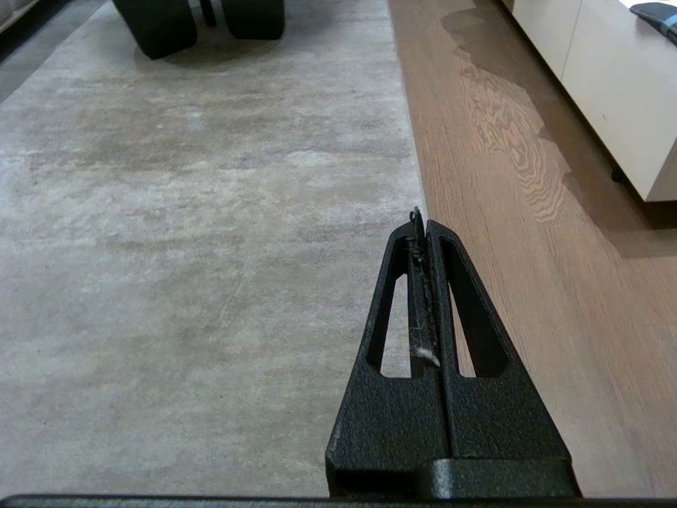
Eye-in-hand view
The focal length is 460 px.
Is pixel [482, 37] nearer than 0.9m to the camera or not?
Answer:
no
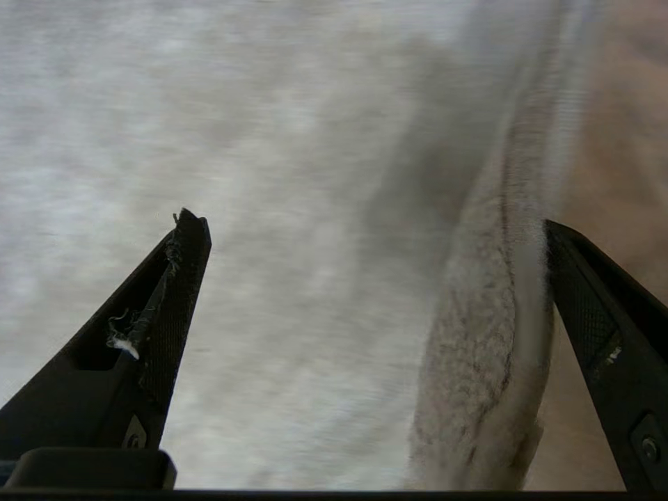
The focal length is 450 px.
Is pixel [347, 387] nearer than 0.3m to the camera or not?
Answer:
no
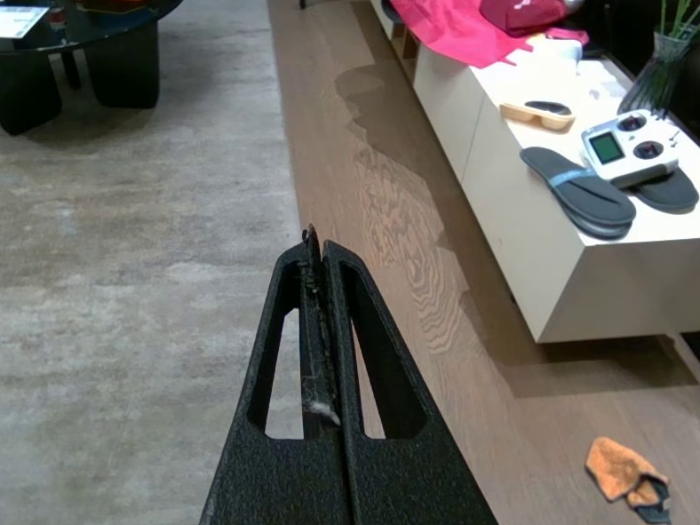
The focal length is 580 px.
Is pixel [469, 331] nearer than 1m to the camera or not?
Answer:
no
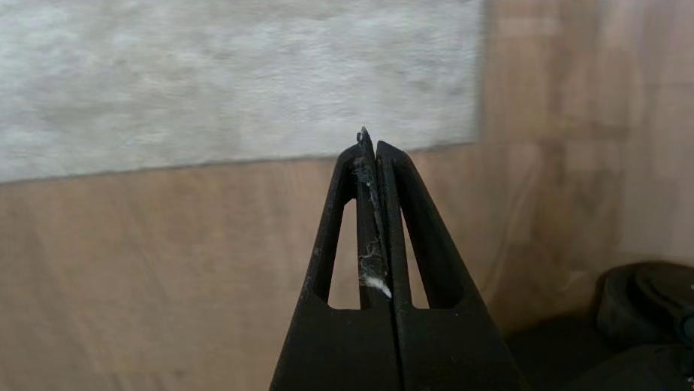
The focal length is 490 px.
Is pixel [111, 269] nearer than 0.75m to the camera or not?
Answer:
yes
